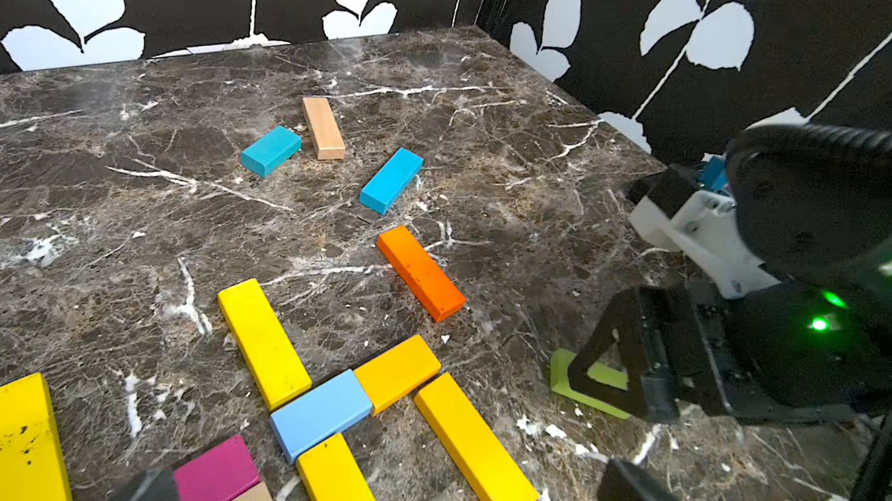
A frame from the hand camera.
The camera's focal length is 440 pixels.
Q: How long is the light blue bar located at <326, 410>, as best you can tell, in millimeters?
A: 60 mm
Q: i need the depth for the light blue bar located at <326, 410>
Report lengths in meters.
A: 0.280 m
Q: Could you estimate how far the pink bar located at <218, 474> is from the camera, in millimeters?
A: 244 mm
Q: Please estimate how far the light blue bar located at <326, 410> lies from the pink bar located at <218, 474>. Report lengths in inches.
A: 2.7 in
